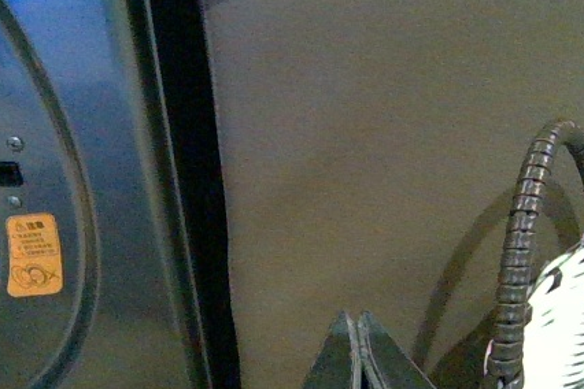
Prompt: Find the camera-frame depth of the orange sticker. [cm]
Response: 34 cm

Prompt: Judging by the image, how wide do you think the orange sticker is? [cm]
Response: 3 cm

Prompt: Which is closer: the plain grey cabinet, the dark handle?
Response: The dark handle

